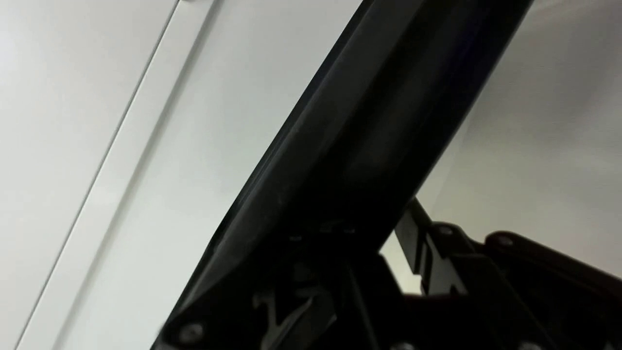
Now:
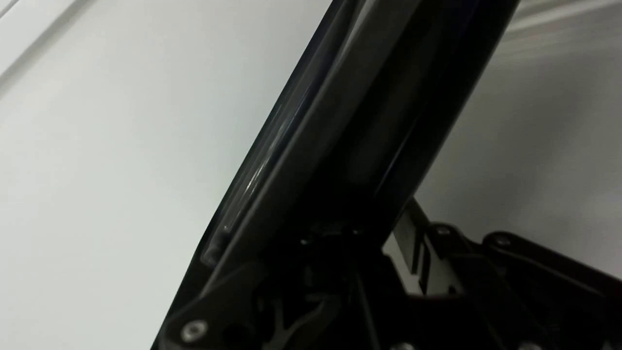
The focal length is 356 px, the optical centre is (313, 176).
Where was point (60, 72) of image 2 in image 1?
[171, 172]
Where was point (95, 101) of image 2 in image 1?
[204, 187]
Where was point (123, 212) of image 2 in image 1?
hidden
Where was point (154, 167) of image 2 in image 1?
hidden
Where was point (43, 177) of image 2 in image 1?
[180, 263]
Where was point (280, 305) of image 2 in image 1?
on the gripper
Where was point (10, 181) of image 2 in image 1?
[156, 274]
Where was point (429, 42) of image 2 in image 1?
moved
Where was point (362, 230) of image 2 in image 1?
on the gripper
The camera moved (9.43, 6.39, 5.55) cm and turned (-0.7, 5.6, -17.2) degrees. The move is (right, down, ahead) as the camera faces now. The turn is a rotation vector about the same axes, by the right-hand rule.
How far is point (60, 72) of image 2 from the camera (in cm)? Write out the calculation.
Match in image 1: (171, 172)
Lens distortion: small
With the camera's turn undone = (171, 172) rotated by (0.7, -5.6, 17.2) degrees = (138, 118)
Shift in x = 138 - 60 = 78 px
Pixels from centre = 138 - 313 = -175 px
Depth = (focal length * move right - pixels from centre * move ahead) / shift = (356 * 9.43 - (-175) * 5.55) / 78 = (3357.08 - (-971.25)) / 78 = 4328.33 / 78 = 55.5 cm
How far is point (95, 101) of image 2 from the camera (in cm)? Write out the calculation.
Match in image 1: (204, 187)
Lens distortion: small
With the camera's turn undone = (204, 187) rotated by (0.7, -5.6, 17.2) degrees = (167, 144)
Shift in x = 167 - 95 = 72 px
Pixels from centre = 167 - 313 = -146 px
Depth = (focal length * move right - pixels from centre * move ahead) / shift = (356 * 9.43 - (-146) * 5.55) / 72 = (3357.08 - (-810.3)) / 72 = 4167.38 / 72 = 57.9 cm
